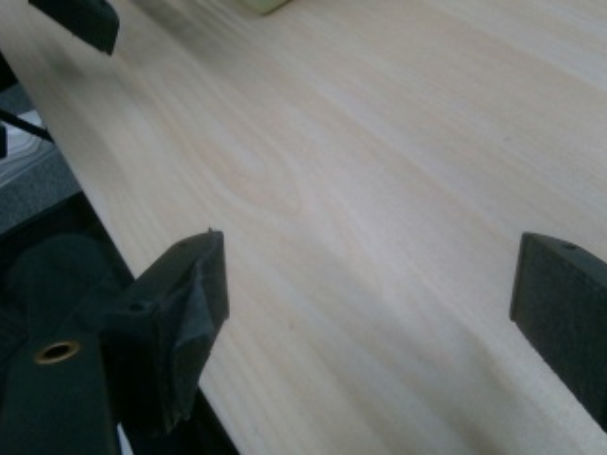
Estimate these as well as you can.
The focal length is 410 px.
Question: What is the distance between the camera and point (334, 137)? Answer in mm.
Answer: 177 millimetres

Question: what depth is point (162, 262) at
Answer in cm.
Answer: 8.4 centimetres

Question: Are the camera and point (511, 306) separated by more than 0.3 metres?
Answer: No

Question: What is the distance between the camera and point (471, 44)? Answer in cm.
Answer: 18.9 centimetres

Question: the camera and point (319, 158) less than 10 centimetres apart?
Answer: No

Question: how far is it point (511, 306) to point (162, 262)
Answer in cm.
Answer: 9.5 centimetres

